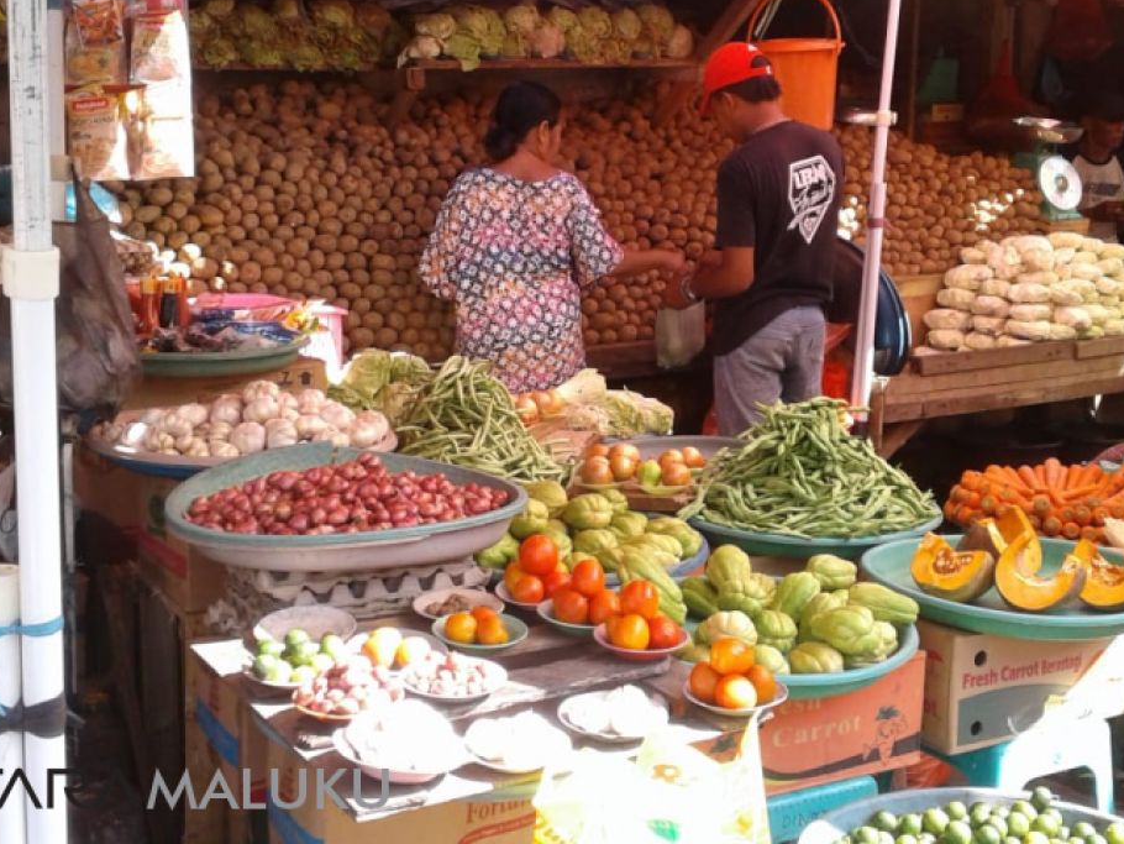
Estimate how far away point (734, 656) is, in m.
2.789
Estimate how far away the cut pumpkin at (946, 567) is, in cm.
345.1
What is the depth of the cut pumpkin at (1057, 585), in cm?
341.6
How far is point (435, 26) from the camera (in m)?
6.332
